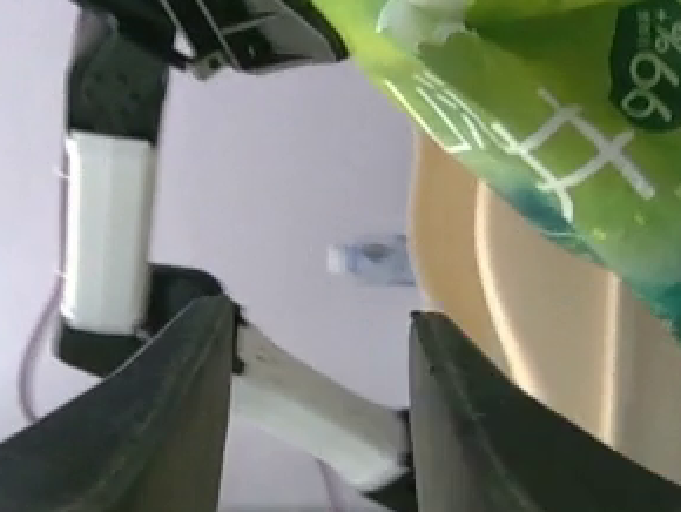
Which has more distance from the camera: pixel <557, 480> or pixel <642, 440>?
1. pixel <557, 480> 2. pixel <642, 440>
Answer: 2
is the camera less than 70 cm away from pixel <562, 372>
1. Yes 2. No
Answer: 1
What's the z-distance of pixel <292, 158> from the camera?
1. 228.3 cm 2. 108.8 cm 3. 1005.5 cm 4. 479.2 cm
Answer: 2
